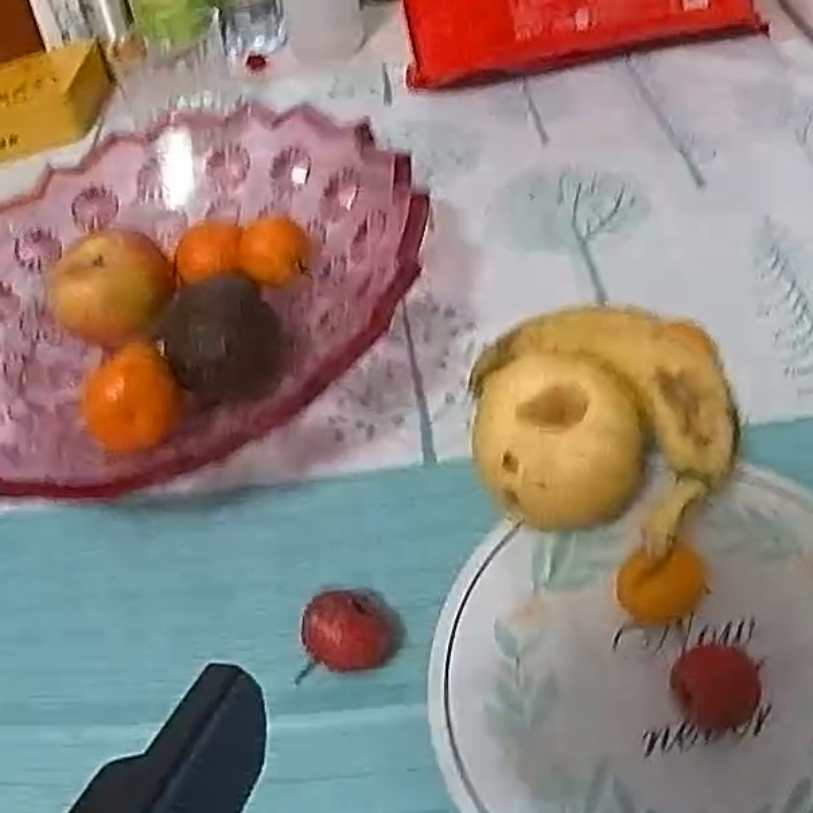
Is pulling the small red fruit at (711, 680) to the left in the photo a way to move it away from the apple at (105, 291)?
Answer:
no
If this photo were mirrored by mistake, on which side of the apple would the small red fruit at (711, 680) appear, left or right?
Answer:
left
